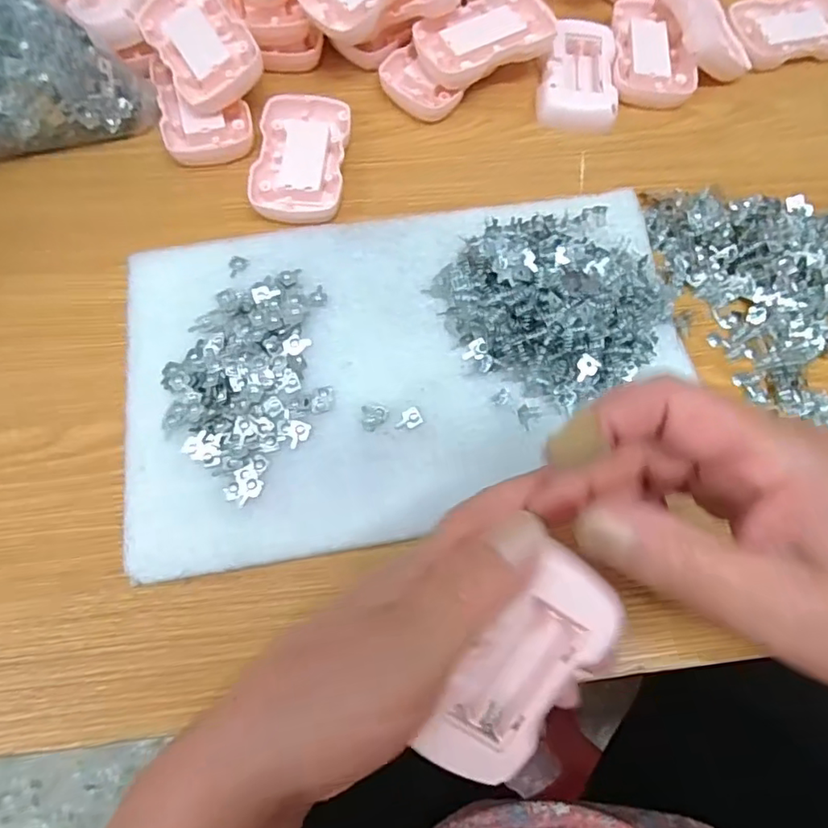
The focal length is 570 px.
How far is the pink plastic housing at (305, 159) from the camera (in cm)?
35.8
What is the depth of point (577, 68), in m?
0.38
